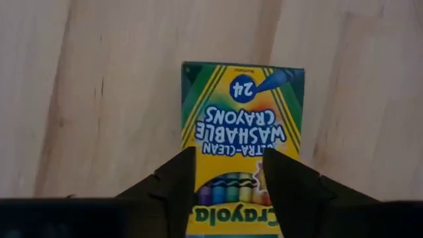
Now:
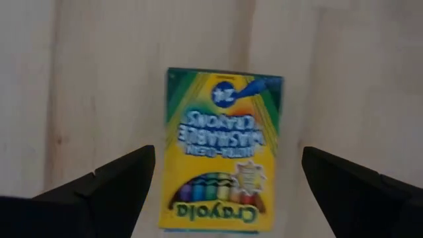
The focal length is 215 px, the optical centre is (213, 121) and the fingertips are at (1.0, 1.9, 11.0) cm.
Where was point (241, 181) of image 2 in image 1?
[262, 181]
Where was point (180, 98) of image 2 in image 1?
[197, 94]
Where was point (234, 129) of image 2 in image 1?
[254, 125]
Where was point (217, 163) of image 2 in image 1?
[237, 162]
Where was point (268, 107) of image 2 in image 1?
[288, 101]
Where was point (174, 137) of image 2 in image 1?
[190, 136]
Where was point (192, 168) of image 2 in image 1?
[211, 169]
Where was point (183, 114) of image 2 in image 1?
[200, 111]
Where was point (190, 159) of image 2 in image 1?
[208, 159]
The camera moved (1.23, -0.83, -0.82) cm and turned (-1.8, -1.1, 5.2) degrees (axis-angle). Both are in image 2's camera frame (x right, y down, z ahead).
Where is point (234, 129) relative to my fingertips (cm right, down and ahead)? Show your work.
Match in image 1: (254, 125)
Lens distortion: small
Corrected for the turn = (254, 125) rotated by (1.8, 1.1, -5.2) degrees = (258, 114)
Disparity in x = 258 - 234 = 24 px
Pixels from centre = 258 - 213 = 45 px
Depth = (focal length * move right - pixels from centre * move ahead) / disparity = (215 * 1.23 - 45 * (-0.82)) / 24 = (264.45 - (-36.9)) / 24 = 301.35 / 24 = 12.6 cm
Right of the camera = (x - centre x) * depth / focal length = (234 - 213) * 12.6 / 215 = 1.2 cm
Down from the camera = (y - centre y) * depth / focal length = (129 - 121) * 12.6 / 215 = 0.5 cm
Offset = (right, down, depth) - fingertips = (1.2, 0.5, 12.6) - (1.0, 1.9, 11.0) = (0.2, -1.4, 1.6) cm
Between the fingers? no
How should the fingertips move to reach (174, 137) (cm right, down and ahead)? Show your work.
Match in image 1: (190, 136)
Lens distortion: small
Corrected for the turn = (190, 136) rotated by (1.8, 1.1, -5.2) degrees = (195, 131)
Disparity in x = 195 - 174 = 21 px
Pixels from centre = 195 - 213 = -18 px
Depth = (focal length * move right - pixels from centre * move ahead) / disparity = (215 * 1.23 - (-18) * (-0.82)) / 21 = (264.45 - 14.76) / 21 = 249.69 / 21 = 11.9 cm
Right of the camera = (x - centre x) * depth / focal length = (174 - 213) * 11.9 / 215 = -2.2 cm
Down from the camera = (y - centre y) * depth / focal length = (137 - 121) * 11.9 / 215 = 0.9 cm
Offset = (right, down, depth) - fingertips = (-2.2, 0.9, 11.9) - (1.0, 1.9, 11.0) = (-3.2, -1.0, 0.9) cm
Between the fingers? maybe
